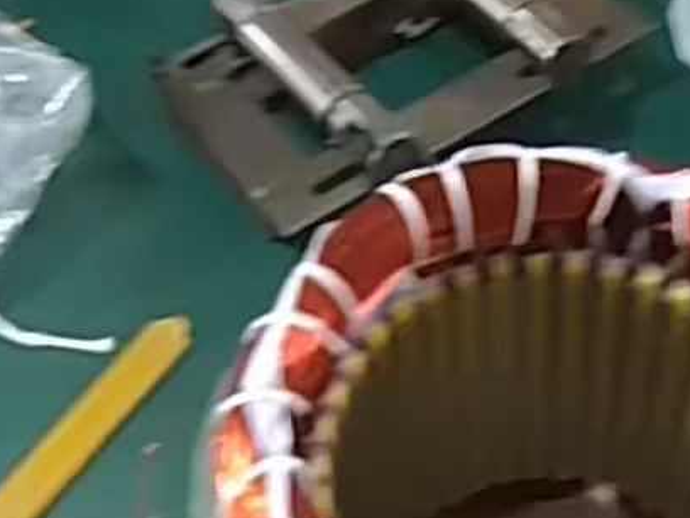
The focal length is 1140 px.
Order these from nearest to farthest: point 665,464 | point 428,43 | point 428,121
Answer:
point 665,464
point 428,121
point 428,43

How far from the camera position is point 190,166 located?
21.63 inches

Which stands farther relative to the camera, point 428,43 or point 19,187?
point 428,43

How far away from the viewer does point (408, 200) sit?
0.26 m

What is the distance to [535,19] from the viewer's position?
1.612 feet

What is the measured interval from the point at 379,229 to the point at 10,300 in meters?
0.28

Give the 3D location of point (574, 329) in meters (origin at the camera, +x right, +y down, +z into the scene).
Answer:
(0.071, 0.022, 0.353)

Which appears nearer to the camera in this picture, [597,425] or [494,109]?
[597,425]

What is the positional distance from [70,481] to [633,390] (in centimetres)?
21.5

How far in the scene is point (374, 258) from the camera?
10.13 inches

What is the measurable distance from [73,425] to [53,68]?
0.17 metres

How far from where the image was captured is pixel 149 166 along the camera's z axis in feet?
1.79

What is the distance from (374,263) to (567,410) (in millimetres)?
127

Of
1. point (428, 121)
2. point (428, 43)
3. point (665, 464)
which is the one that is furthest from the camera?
point (428, 43)

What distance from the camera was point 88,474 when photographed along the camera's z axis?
0.44 meters

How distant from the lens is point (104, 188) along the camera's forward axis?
536 mm

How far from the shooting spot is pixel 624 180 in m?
0.26

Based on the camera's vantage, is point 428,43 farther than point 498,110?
Yes

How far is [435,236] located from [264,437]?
0.06 metres

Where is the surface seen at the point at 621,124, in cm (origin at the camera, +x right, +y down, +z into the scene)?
(12.6, -6.1, 50.8)

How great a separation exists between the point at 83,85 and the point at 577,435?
10.60 inches

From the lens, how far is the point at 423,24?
1.857ft

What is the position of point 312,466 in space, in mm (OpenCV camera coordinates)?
(-7, 44, 250)
